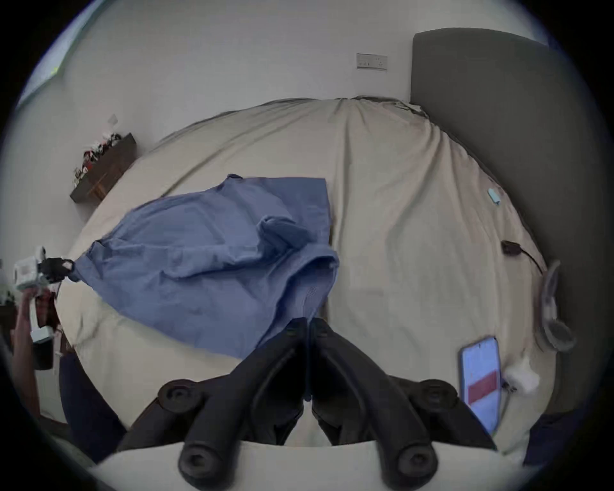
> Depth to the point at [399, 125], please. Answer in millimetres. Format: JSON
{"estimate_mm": 531}
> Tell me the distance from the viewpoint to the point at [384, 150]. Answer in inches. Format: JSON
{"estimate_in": 16.3}
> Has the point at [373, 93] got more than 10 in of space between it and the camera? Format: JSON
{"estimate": true}
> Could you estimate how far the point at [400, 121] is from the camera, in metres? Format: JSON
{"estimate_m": 0.558}
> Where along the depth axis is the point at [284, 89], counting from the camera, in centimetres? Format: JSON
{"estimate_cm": 83.6}
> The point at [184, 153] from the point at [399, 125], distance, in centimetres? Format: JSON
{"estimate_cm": 89.1}
